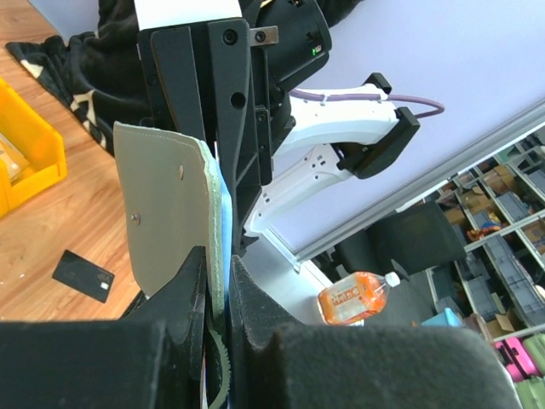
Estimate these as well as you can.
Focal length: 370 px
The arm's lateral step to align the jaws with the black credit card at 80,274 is 20.7 centimetres left.
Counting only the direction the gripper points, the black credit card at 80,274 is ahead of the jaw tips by 18.3 centimetres.
